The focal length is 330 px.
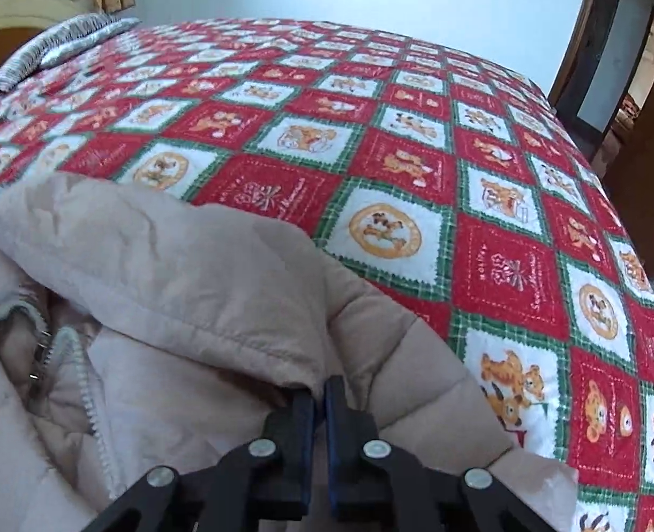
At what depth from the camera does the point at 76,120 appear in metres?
0.330

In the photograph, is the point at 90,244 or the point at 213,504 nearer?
the point at 213,504

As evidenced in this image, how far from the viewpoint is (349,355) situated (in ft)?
0.444

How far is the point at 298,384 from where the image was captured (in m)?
0.104

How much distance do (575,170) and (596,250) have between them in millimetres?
177

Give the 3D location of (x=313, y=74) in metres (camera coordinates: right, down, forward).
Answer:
(-0.018, -0.288, 0.432)

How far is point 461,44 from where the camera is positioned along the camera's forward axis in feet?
4.578

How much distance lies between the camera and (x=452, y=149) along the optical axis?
1.025 feet

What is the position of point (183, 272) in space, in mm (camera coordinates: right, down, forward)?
(-55, 1, 119)

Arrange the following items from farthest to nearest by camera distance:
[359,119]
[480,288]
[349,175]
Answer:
[359,119] → [349,175] → [480,288]

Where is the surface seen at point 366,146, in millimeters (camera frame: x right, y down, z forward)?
(36, -110, 287)

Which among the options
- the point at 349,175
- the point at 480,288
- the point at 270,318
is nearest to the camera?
the point at 270,318

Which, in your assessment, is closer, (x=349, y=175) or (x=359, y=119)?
(x=349, y=175)

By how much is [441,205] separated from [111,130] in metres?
0.352

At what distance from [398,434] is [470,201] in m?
0.207

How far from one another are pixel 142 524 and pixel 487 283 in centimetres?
21.6

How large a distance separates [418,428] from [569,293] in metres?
0.180

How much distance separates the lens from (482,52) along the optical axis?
1.391 m

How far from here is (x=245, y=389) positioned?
11.0 cm

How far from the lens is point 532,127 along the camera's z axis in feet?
1.348

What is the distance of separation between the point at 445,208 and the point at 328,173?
0.097 metres

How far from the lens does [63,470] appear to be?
0.086 metres

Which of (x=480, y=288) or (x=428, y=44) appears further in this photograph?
(x=428, y=44)
